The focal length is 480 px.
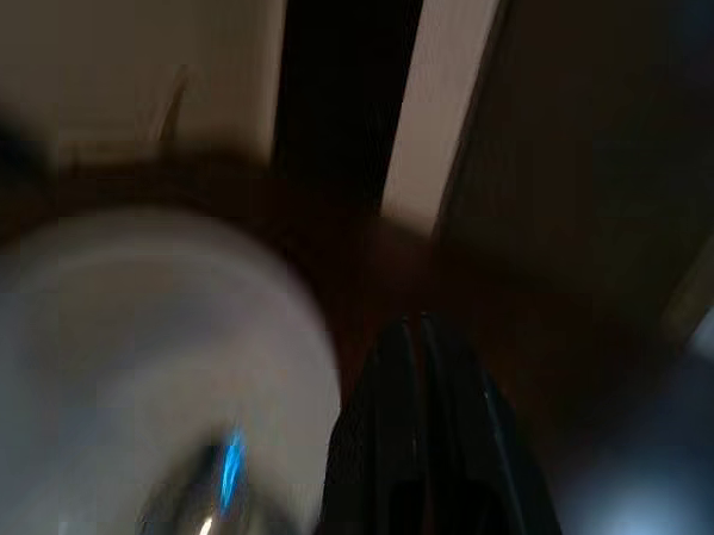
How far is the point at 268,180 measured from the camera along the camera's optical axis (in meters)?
0.851

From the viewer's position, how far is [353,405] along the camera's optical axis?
0.078m

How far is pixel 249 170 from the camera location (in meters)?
0.861

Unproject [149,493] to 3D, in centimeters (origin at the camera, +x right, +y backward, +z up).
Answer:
(-7.5, -17.5, -8.2)

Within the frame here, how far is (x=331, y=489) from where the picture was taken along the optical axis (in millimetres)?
67

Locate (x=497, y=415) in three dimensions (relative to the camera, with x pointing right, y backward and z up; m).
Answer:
(0.022, -0.075, -0.023)

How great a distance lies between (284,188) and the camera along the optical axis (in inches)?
33.17

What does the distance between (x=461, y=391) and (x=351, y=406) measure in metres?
0.018

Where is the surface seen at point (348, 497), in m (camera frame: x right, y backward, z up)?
(-0.001, -0.065, -0.031)

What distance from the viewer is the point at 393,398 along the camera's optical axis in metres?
0.074

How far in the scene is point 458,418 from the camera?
0.072 meters

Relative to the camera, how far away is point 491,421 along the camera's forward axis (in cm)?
7.2

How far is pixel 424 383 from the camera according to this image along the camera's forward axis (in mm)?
82
